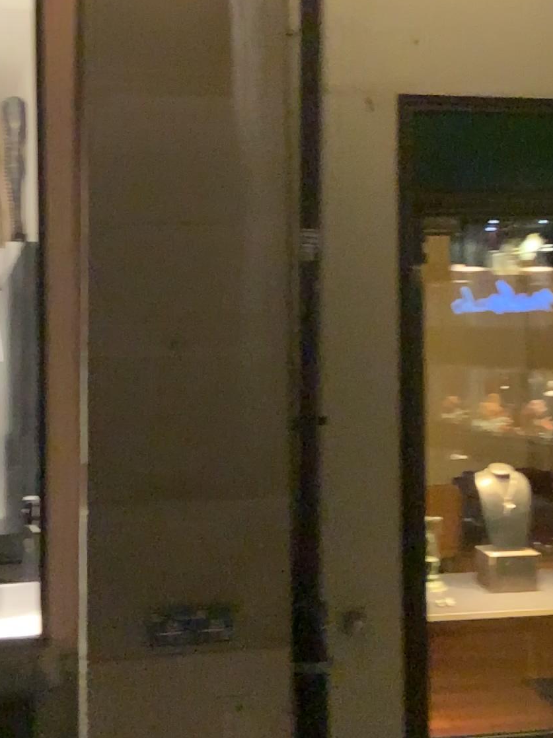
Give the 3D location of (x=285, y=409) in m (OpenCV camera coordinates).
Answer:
(0.03, 0.14, 3.67)

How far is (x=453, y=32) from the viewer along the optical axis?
3.86m

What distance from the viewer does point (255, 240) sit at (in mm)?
3657

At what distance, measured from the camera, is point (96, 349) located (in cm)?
355

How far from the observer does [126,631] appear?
3563mm

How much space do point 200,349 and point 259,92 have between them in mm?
933

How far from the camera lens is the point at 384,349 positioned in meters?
3.86

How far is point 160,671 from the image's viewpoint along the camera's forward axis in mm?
3578

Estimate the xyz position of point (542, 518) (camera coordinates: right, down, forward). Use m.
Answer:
(1.19, 0.67, 4.72)

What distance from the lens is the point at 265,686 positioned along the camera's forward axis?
143 inches

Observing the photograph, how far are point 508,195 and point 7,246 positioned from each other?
1.91 meters

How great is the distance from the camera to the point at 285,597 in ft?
12.0

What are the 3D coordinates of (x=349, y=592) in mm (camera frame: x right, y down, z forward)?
(267, 811, 3873)

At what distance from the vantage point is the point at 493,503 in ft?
14.6

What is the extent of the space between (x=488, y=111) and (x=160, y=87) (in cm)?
123
